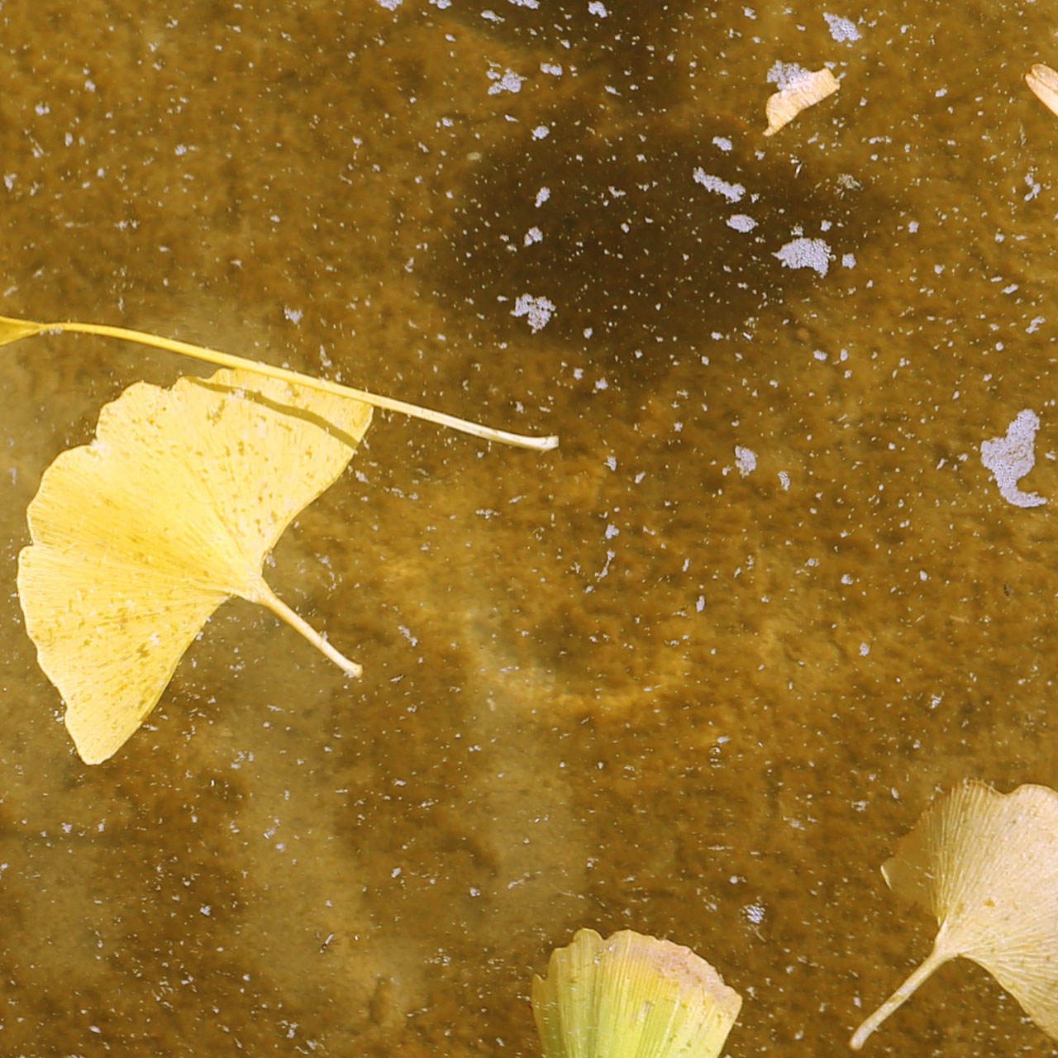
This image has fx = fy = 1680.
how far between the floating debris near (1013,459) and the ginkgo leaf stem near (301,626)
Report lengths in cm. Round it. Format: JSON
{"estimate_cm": 11}
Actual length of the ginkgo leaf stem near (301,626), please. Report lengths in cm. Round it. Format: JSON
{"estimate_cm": 2}
